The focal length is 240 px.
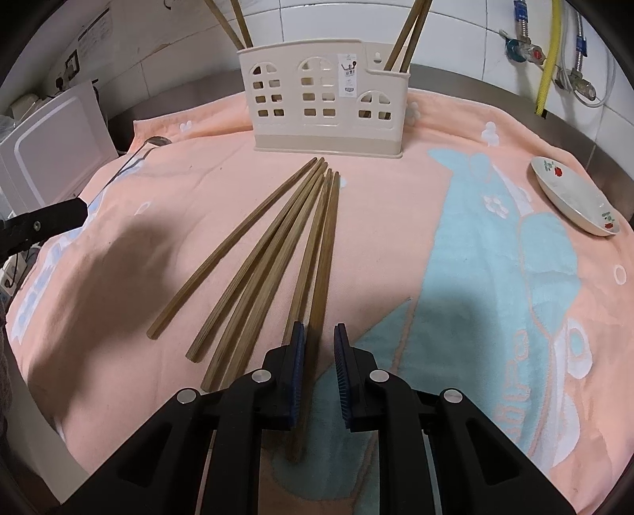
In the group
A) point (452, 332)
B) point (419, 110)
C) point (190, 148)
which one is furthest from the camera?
point (190, 148)

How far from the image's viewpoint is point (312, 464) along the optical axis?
0.289 ft

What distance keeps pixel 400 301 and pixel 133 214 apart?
0.299m

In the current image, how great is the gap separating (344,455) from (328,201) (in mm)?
188

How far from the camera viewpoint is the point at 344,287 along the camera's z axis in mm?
152

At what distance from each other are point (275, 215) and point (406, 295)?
12.3 cm

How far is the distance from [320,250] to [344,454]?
13.0 cm

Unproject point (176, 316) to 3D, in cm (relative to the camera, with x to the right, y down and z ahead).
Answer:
(-9.4, 3.1, 14.3)

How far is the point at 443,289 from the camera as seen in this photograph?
144 mm

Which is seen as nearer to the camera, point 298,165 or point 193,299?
point 193,299

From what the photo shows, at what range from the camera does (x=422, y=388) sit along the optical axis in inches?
4.25

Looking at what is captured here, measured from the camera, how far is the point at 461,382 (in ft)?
0.348

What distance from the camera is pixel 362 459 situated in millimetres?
88

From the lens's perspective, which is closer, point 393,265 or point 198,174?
point 393,265

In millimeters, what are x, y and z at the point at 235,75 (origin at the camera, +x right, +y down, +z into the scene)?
(-138, -331, 300)

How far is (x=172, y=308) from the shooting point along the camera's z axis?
0.481ft

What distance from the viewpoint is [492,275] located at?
0.147 meters
